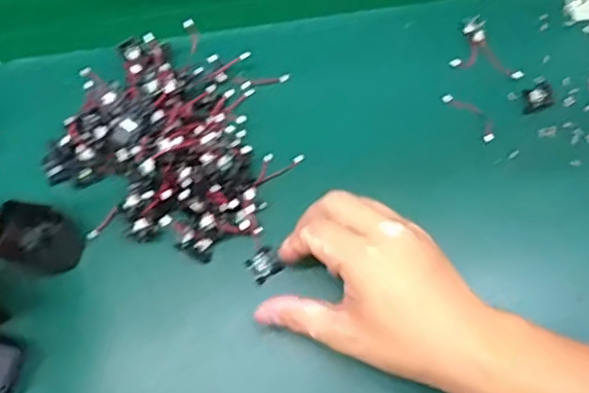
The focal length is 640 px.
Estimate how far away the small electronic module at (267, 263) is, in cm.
48.0
